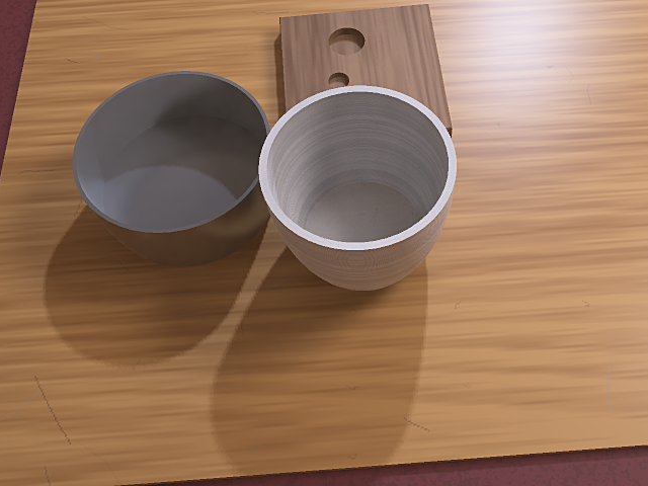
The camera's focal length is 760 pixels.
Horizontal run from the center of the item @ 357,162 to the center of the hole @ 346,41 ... 10.0 centimeters
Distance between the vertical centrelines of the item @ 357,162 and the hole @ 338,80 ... 7.7 centimeters
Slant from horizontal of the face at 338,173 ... 71 deg
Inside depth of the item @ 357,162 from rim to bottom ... 4.8 centimeters
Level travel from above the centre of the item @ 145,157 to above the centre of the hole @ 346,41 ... 10.0 centimeters
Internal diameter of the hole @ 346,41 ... 1.7 centimeters
